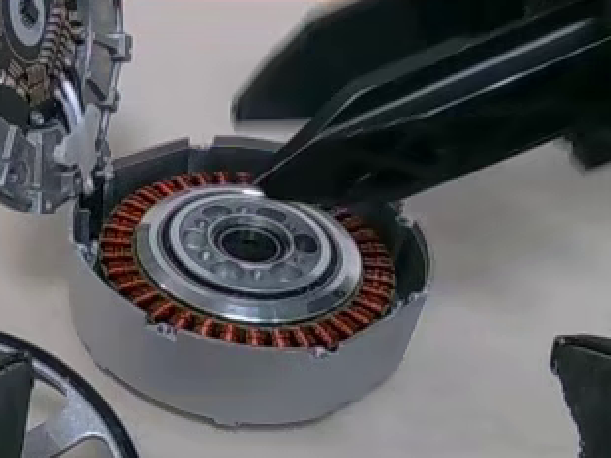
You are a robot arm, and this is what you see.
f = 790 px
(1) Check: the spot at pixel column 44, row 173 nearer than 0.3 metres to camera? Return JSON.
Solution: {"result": true}
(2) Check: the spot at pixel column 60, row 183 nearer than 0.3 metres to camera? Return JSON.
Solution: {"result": true}
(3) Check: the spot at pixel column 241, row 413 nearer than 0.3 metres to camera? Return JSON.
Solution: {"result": true}
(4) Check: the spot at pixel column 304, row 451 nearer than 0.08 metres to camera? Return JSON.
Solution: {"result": false}
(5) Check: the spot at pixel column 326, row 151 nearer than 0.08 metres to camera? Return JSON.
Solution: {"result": false}
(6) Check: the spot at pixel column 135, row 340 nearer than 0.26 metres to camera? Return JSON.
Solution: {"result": true}
